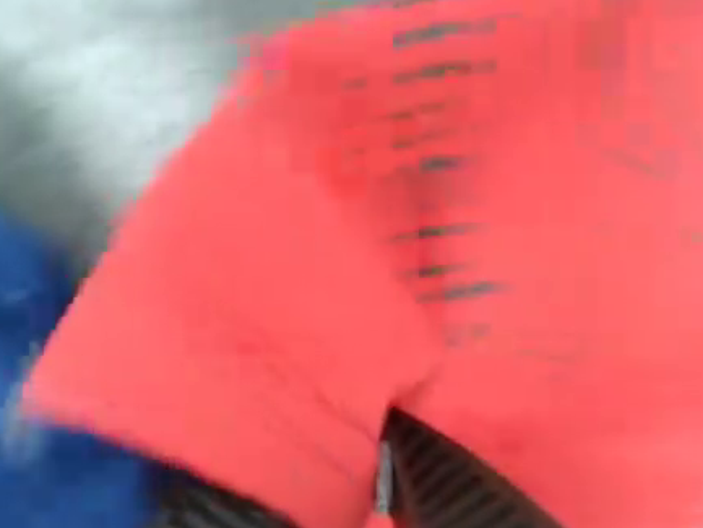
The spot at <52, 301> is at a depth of 15 cm.
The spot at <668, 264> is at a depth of 14 cm.
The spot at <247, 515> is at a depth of 10 cm.
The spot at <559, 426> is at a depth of 15 cm.
